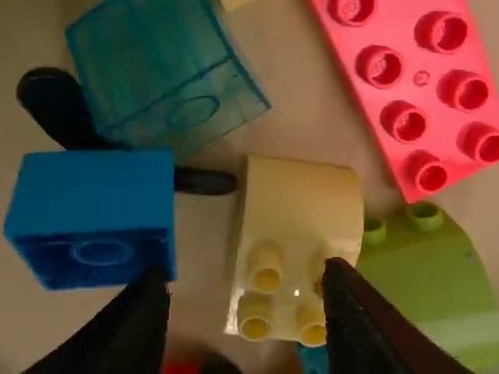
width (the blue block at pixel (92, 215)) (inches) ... 1.4
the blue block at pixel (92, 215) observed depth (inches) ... 3.1
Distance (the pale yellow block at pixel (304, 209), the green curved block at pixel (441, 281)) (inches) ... 1.6
